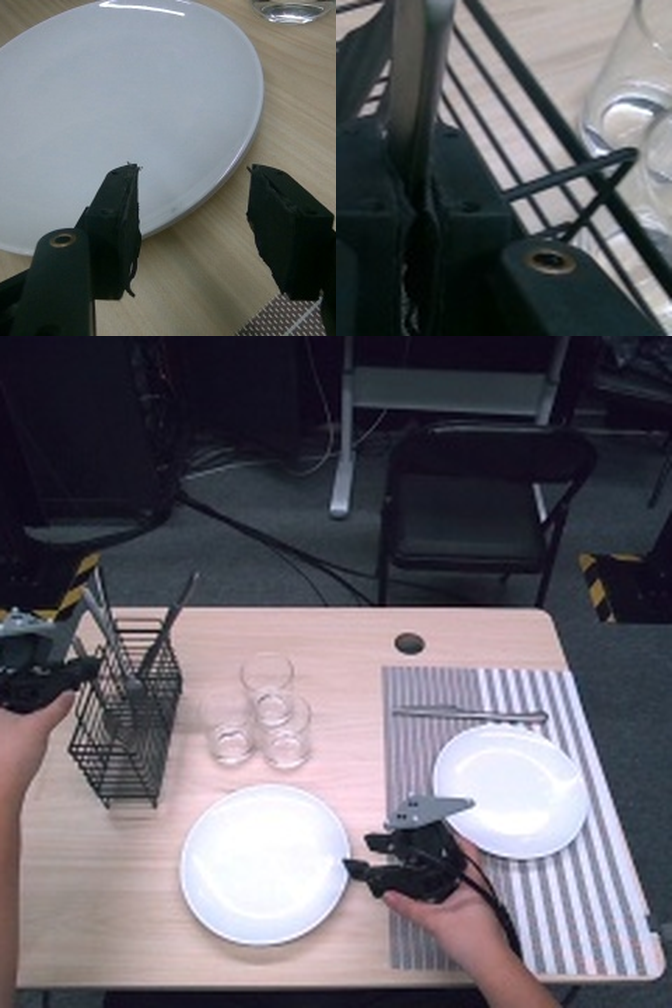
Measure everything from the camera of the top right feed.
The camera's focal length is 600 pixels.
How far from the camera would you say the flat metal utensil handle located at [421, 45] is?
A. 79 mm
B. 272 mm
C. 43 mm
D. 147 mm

A

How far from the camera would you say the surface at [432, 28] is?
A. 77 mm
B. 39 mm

A

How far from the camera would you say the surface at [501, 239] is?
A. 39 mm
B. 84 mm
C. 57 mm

B

